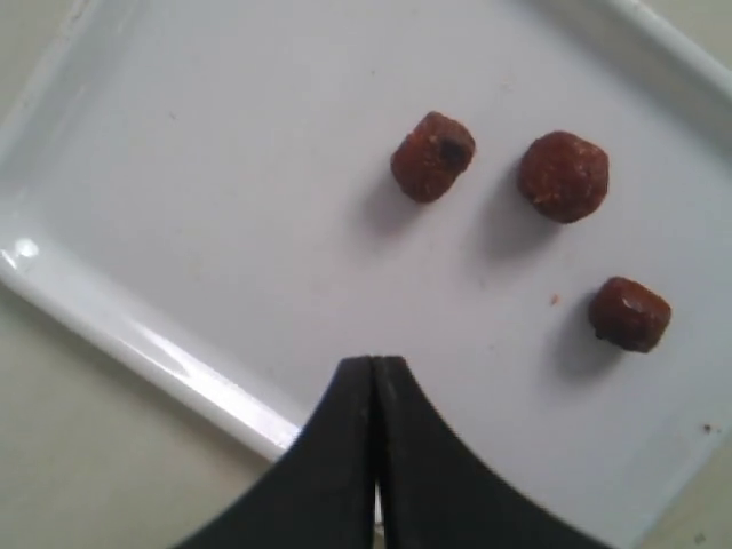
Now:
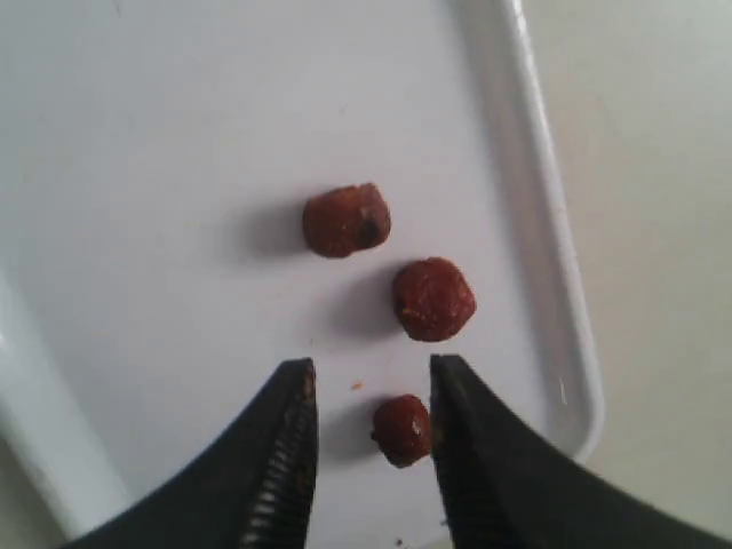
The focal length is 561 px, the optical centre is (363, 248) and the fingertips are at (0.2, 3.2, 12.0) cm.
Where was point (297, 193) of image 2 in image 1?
[381, 160]
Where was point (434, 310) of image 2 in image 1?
[562, 183]
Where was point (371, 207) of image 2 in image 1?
[438, 132]
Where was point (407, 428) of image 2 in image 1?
[621, 309]
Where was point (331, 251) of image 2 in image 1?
[431, 192]
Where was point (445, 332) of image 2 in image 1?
[589, 196]
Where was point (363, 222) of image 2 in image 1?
[439, 148]
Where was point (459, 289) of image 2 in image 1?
[575, 149]
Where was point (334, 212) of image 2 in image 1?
[411, 156]
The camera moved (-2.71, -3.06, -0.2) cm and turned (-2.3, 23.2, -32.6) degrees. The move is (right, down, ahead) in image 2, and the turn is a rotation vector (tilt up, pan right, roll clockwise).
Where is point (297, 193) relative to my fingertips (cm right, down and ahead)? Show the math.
Same point in image 1: (381, 160)
Lens distortion: small
Without the rotation = (381, 160) rotated by (2.3, -23.2, 32.6) degrees = (212, 92)
Parallax in y = 92 - 193 = -101 px
Pixels from centre = 92 - 248 = -156 px
Depth = (focal length * move down - pixels from centre * move ahead) / parallax = (561 * (-3.06) - (-156) * (-0.2)) / (-101) = (-1716.66 - 31.2) / (-101) = -1747.86 / (-101) = 17.3 cm
Right of the camera = (x - centre x) * depth / focal length = (297 - 363) * 17.3 / 561 = -2.0 cm
Down from the camera = (y - centre y) * depth / focal length = (193 - 248) * 17.3 / 561 = -1.7 cm
From the fingertips = (right, down, depth) - fingertips = (-2.0, -1.7, 17.3) - (0.2, 3.2, 12.0) = (-2.2, -4.9, 5.3) cm
Between the fingers? no
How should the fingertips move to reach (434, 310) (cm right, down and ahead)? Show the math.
Same point in image 1: (562, 183)
Lens distortion: small
Without the rotation = (562, 183) rotated by (2.3, -23.2, 32.6) degrees = (348, 215)
Parallax in y = 215 - 310 = -95 px
Pixels from centre = 215 - 248 = -33 px
Depth = (focal length * move down - pixels from centre * move ahead) / parallax = (561 * (-3.06) - (-33) * (-0.2)) / (-95) = (-1716.66 - 6.6) / (-95) = -1723.26 / (-95) = 18.1 cm
Right of the camera = (x - centre x) * depth / focal length = (434 - 363) * 18.1 / 561 = 2.3 cm
Down from the camera = (y - centre y) * depth / focal length = (310 - 248) * 18.1 / 561 = 2.0 cm
From the fingertips = (right, down, depth) - fingertips = (2.3, 2.0, 18.1) - (0.2, 3.2, 12.0) = (2.1, -1.2, 6.1) cm
Between the fingers? no
